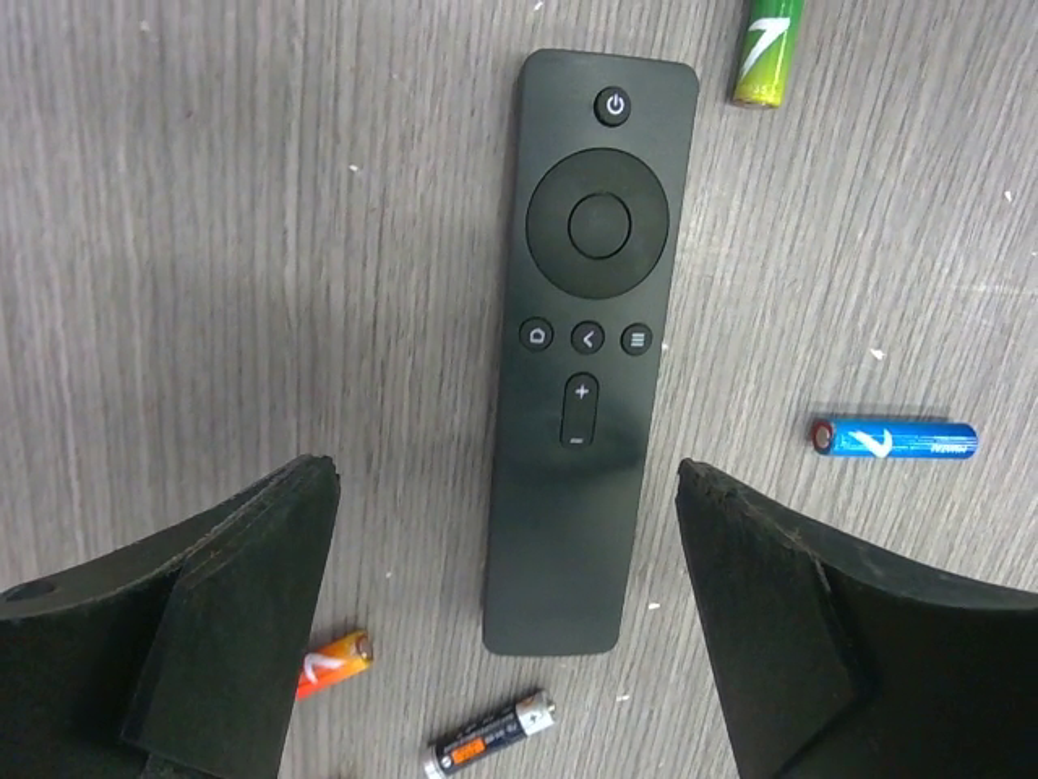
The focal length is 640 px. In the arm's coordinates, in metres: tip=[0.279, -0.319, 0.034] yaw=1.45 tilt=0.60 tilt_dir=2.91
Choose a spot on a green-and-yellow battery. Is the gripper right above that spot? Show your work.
Green-and-yellow battery: pixel (769, 44)
Where the gripper would land: (504, 458)
Gap right in the image ≈ 0.056 m
Gap up in the image ≈ 0.093 m
Image right, in the arm's axes = (cos(yaw), sin(yaw)) = (cos(1.45), sin(1.45)) = (0.121, 0.993)
Image up, in the arm's axes = (-sin(yaw), cos(yaw)) = (-0.993, 0.121)
Move = gap right × image right + gap up × image up = 0.056 × (0.121, 0.993) + 0.093 × (-0.993, 0.121) = (-0.086, 0.067) m
Target = tip + move = (0.279, -0.319) + (-0.086, 0.067) = (0.193, -0.252) m
Distance to move = √((-0.086)² + 0.067²) = 0.109 m
Lined up (within 0.02 m)? 0.109 ≥ 0.02, so no
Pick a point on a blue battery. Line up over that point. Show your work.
Blue battery: pixel (837, 437)
Where the gripper would land: (504, 458)
Gap right in the image ≈ 0.087 m
Gap up in the image ≈ 0.002 m
Image right, in the arm's axes = (cos(yaw), sin(yaw)) = (cos(1.45), sin(1.45)) = (0.121, 0.993)
Image up, in the arm's axes = (-sin(yaw), cos(yaw)) = (-0.993, 0.121)
Move = gap right × image right + gap up × image up = 0.087 × (0.121, 0.993) + 0.002 × (-0.993, 0.121) = (0.009, 0.087) m
Target = tip + move = (0.279, -0.319) + (0.009, 0.087) = (0.288, -0.232) m
Distance to move = √(0.009² + 0.087²) = 0.087 m
Already lined up (within 0.02 m)? 0.087 ≥ 0.02, so no
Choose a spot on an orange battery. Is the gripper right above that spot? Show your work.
Orange battery: pixel (347, 656)
Where the gripper would land: (504, 458)
Gap right in the image ≈ -0.043 m
Gap up in the image ≈ -0.058 m
Image right, in the arm's axes = (cos(yaw), sin(yaw)) = (cos(1.45), sin(1.45)) = (0.121, 0.993)
Image up, in the arm's axes = (-sin(yaw), cos(yaw)) = (-0.993, 0.121)
Move = gap right × image right + gap up × image up = -0.043 × (0.121, 0.993) + (-0.058) × (-0.993, 0.121) = (0.052, -0.050) m
Target = tip + move = (0.279, -0.319) + (0.052, -0.050) = (0.331, -0.369) m
Distance to move = √(0.052² + (-0.050)²) = 0.072 m
Lined up (within 0.02 m)? 0.072 ≥ 0.02, so no
